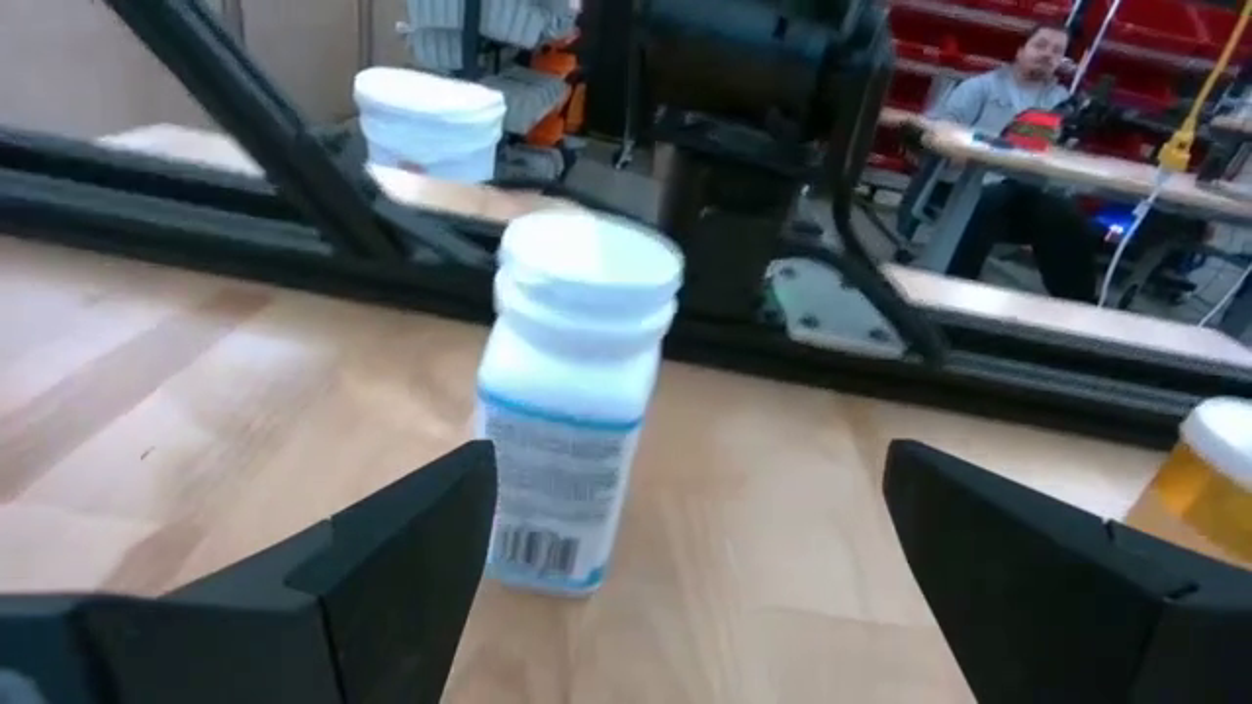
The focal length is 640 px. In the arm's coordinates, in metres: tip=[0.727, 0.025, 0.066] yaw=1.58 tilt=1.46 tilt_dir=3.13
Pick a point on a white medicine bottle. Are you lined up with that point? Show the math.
White medicine bottle: pixel (570, 399)
Going straight down, the gripper lands at: (631, 693)
Offset right in the image ≈ -0.023 m
Offset up in the image ≈ 0.018 m
Image right, in the arm's axes = (cos(yaw), sin(yaw)) = (cos(1.58), sin(1.58)) = (-0.009, 1.000)
Image up, in the arm's axes = (-sin(yaw), cos(yaw)) = (-1.000, -0.009)
Move = offset right * image right + offset up * image up = -0.023 * (-0.009, 1.000) + 0.018 * (-1.000, -0.009) = (-0.018, -0.023) m
Target = tip + move = (0.727, 0.025) + (-0.018, -0.023) = (0.709, 0.002) m
Distance to move = sqrt((-0.018)^2 + (-0.023)^2) = 0.029 m
Lined up (within 0.02 m)? 0.029 >= 0.02, so no
